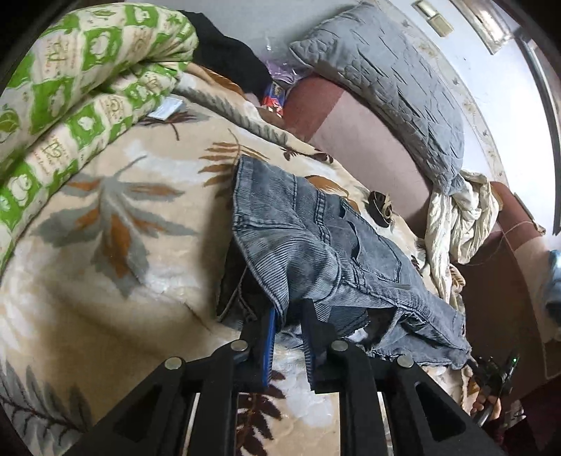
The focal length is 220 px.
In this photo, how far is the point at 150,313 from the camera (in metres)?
0.118

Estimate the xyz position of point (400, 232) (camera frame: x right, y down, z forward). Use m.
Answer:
(0.322, -0.041, 0.528)

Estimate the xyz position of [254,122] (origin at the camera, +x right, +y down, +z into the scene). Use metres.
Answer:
(-0.052, -0.223, 0.337)

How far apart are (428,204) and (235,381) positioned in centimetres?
74.2

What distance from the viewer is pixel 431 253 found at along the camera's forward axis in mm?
546

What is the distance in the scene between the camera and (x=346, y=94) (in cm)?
42.8

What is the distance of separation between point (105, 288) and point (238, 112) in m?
0.338

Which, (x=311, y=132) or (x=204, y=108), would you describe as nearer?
(x=204, y=108)

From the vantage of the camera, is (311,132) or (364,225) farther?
(311,132)

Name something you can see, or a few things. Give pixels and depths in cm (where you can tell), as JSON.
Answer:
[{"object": "black garment", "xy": [228, 60]}, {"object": "maroon headboard", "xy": [368, 140], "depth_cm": 48.0}, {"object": "cream leaf-print blanket", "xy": [123, 228], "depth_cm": 12.8}, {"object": "rolled green-and-cream quilt", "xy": [70, 88]}, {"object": "grey quilted pillow", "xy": [393, 88], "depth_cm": 37.3}]

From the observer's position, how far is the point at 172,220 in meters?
0.170

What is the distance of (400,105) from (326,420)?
633mm

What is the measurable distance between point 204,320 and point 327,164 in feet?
1.392

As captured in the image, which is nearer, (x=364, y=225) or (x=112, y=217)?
(x=112, y=217)

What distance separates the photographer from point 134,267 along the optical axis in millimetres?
123

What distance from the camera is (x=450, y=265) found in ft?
2.050

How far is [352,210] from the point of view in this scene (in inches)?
11.33

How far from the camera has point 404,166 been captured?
525 millimetres
